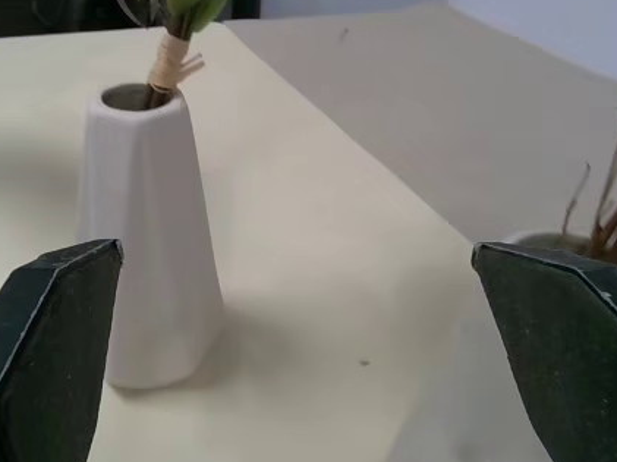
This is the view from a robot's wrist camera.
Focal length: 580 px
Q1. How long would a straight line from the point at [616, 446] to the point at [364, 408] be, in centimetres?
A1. around 22.9 cm

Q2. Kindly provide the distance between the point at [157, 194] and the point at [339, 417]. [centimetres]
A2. around 14.2 cm

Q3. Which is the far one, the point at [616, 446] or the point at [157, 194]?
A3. the point at [157, 194]

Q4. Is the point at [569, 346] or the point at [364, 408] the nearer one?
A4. the point at [569, 346]

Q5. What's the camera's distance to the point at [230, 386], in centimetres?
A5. around 29.4 cm

